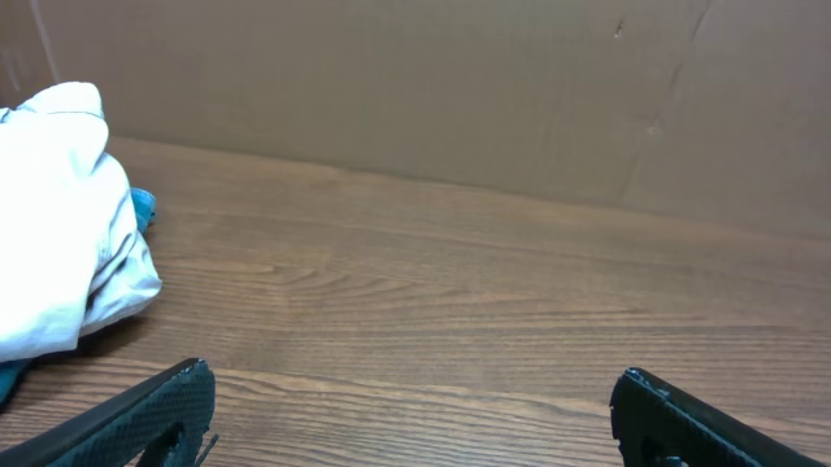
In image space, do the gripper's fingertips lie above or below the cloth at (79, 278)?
Below.
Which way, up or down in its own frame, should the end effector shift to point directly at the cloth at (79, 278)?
down
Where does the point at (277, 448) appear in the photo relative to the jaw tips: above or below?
Below.
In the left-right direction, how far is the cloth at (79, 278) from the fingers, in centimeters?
19.4 left
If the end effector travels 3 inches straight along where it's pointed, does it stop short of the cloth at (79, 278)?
Yes.
